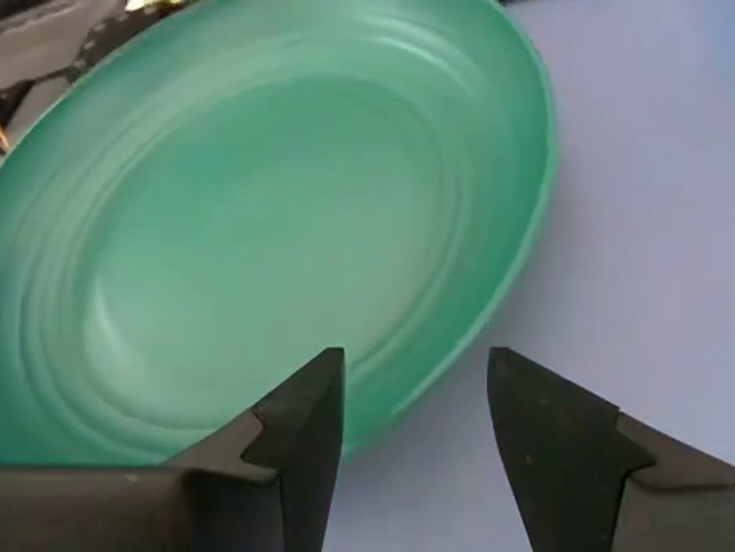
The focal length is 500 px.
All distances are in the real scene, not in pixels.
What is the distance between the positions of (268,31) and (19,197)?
0.446 ft

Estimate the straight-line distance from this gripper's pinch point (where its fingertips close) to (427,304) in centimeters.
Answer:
5.0

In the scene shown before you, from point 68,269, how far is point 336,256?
0.122 m

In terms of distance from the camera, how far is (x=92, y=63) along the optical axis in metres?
0.294

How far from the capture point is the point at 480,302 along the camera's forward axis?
14.1cm

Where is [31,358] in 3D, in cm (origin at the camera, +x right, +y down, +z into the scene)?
(-12.9, 3.2, 18.9)

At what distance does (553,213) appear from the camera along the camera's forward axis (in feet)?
0.533

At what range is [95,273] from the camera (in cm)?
21.3

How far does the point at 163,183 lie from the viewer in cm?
22.8

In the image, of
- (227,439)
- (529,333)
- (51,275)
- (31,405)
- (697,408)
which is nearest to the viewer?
(227,439)

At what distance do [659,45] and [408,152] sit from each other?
10.2 centimetres

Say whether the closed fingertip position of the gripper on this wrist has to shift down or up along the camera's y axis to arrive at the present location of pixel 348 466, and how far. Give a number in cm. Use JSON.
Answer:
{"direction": "down", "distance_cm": 3.4}

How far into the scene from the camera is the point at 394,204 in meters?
0.185

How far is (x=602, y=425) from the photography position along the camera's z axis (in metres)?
0.069

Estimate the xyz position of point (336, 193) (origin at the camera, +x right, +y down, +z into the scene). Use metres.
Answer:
(-0.012, -0.032, 0.197)

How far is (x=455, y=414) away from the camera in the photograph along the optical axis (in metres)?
0.140

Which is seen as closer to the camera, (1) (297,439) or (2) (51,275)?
(1) (297,439)

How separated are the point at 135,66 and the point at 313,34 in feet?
0.288

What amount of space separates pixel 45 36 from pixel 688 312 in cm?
331.1

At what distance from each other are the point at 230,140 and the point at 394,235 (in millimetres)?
99

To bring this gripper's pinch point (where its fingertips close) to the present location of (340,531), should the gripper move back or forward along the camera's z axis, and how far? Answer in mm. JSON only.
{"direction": "forward", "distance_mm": 24}

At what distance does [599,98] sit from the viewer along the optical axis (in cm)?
18.1

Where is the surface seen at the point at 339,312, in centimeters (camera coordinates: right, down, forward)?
(-1.0, 1.2, 16.9)

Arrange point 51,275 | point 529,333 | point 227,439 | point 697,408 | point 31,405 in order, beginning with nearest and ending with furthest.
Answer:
point 227,439 → point 697,408 → point 529,333 → point 31,405 → point 51,275

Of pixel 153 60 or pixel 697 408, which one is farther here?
pixel 153 60

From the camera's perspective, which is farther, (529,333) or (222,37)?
(222,37)

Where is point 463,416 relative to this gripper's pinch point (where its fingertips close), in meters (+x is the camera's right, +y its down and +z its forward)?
(0.016, 0.019, 0.029)
